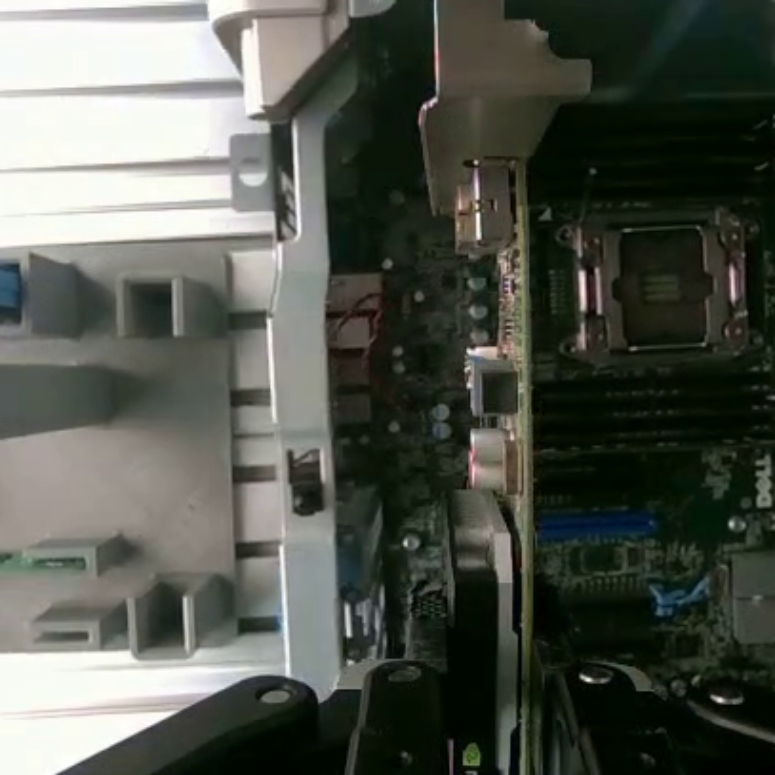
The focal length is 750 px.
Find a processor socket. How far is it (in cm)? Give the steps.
Location: (657, 275)
Opposite edges: (578, 291), (745, 282)
Apparent size = sqrt((745 - 578)^2 + (291 - 282)^2) = 167 px
Actual size ≈ 8.4 cm
Depth = focal length * actual size / apparent size = 750 * 8.4 / 167 = 37.7 cm
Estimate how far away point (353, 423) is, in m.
0.362
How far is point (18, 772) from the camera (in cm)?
39.1
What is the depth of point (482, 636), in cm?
13.3
